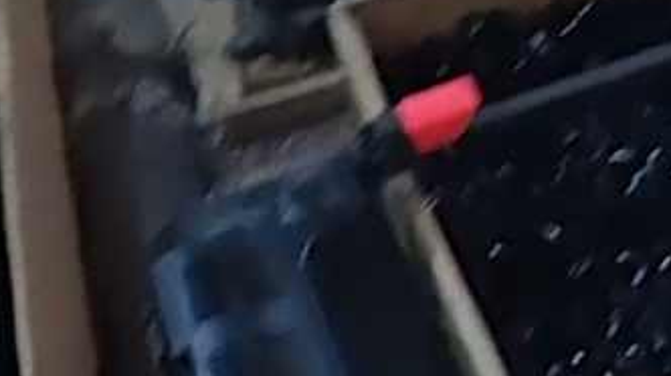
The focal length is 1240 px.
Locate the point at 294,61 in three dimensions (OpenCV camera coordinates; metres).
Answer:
(-0.067, -0.204, 1.996)

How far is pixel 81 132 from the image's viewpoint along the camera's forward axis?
0.980 metres

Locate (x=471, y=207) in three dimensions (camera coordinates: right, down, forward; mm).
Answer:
(110, 15, 1003)

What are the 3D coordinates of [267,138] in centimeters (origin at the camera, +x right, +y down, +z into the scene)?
(-6.9, -5.0, 125.7)

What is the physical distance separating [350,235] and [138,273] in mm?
179

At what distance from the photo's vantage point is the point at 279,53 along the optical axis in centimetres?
201.3

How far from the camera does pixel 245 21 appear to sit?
2001mm

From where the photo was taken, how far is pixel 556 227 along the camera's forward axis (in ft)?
3.251

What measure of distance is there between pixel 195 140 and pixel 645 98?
0.374 meters

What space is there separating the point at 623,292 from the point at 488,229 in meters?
0.117

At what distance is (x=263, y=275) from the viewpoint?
0.807 meters

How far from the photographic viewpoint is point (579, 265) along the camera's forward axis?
3.244 feet

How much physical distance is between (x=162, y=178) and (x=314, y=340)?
0.207 m

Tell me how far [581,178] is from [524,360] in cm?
16.2

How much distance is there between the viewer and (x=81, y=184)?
3.163 ft

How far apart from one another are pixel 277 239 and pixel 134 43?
0.946 feet

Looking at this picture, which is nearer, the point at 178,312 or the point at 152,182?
the point at 178,312

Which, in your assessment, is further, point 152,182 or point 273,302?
point 152,182

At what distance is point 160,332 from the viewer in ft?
2.644

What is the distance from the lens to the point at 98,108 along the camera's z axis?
38.42 inches
